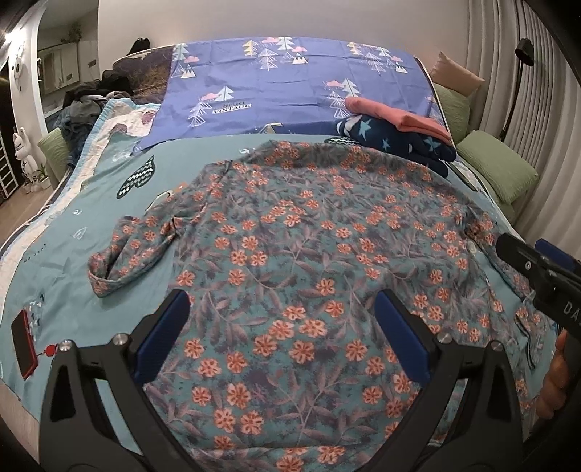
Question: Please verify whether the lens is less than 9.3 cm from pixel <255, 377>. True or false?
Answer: False.

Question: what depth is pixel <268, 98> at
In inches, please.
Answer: Approx. 32.5 in.

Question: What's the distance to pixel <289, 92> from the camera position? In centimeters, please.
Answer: Approx. 83.7 cm.

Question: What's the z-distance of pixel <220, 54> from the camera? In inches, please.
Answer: Approx. 35.6 in.

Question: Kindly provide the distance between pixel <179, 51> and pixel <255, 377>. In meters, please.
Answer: Approx. 1.430 m.

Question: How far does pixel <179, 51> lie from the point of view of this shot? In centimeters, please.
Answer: Approx. 85.7 cm.

